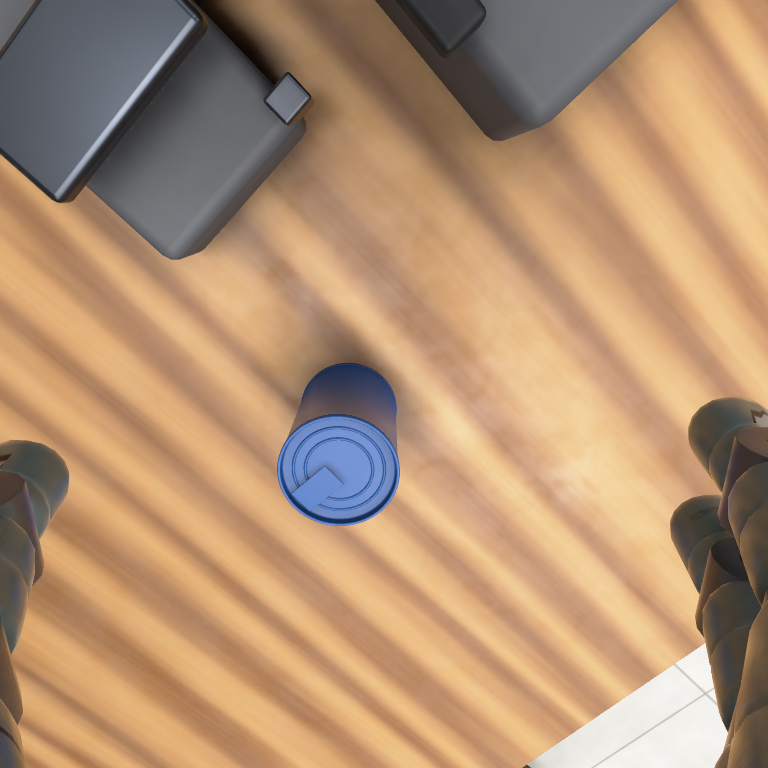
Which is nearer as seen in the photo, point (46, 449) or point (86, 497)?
point (46, 449)

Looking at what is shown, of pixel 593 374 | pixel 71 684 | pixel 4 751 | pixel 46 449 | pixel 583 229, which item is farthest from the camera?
pixel 71 684

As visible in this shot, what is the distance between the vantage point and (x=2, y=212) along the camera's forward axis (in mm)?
338

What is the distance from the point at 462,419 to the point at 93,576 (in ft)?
0.941

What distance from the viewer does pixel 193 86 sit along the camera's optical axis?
0.272 metres

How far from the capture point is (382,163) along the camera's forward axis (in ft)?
1.080

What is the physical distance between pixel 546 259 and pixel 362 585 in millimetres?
257

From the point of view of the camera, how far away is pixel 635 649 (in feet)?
1.442

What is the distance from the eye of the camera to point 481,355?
14.39 inches

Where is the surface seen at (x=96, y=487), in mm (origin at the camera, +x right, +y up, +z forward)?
(-195, -70, 396)

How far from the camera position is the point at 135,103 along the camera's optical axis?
0.238m

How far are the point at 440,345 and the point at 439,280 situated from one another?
0.040m

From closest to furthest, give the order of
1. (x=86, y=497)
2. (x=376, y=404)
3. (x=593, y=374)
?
(x=376, y=404), (x=593, y=374), (x=86, y=497)

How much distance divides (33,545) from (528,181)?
30.5cm

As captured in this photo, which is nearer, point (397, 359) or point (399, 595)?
point (397, 359)

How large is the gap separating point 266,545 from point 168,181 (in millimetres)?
248

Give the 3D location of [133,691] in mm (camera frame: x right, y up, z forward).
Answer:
(-195, -239, 454)

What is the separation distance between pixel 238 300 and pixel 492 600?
0.277m

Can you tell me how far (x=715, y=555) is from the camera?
10.6 centimetres

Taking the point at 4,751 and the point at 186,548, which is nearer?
the point at 4,751

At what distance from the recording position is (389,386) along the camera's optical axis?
1.210 feet

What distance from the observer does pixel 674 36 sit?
0.309m

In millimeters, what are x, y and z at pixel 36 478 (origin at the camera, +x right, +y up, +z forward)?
(-68, -19, 115)
